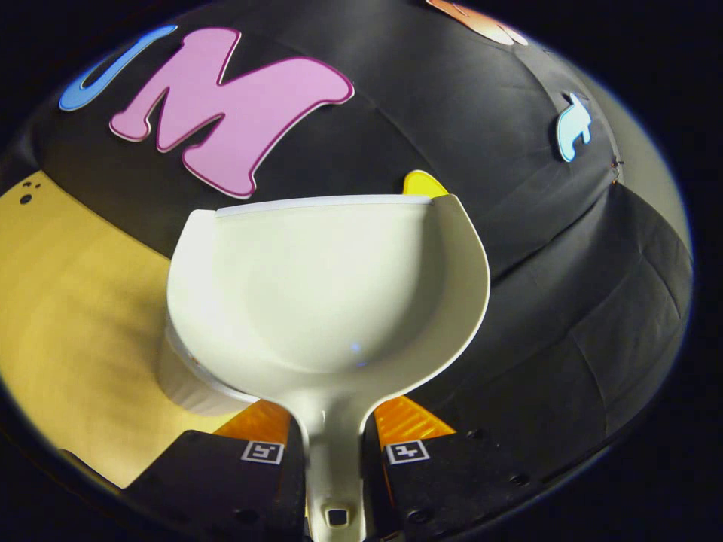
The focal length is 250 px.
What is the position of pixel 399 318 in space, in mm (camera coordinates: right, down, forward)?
(24, 33, 148)

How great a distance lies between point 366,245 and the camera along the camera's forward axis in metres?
0.162

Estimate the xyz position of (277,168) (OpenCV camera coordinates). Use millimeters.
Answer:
(-137, -198, 358)

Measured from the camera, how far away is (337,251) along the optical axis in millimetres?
159

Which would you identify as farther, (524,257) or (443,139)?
(524,257)

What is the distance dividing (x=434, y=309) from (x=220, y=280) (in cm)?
14.6

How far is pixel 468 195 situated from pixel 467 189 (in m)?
0.018

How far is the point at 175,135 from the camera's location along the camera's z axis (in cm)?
24.8

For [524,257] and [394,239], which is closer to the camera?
[394,239]

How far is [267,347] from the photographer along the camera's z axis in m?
0.133

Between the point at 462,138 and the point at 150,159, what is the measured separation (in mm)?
580

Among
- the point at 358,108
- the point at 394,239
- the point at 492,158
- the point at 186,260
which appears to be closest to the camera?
the point at 186,260

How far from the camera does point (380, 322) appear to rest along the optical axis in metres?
0.146

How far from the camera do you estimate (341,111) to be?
29.9 centimetres

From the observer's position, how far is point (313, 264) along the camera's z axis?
0.510ft

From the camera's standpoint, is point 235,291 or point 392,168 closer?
point 235,291

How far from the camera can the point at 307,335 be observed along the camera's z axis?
5.51 inches

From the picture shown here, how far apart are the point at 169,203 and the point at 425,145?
502 millimetres

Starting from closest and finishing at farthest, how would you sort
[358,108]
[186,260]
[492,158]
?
1. [186,260]
2. [358,108]
3. [492,158]

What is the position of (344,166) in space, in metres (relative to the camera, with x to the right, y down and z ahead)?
(-0.025, -0.204, 0.380)

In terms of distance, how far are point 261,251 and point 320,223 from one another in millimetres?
47

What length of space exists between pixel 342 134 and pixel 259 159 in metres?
0.146

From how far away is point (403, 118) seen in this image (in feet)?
1.053
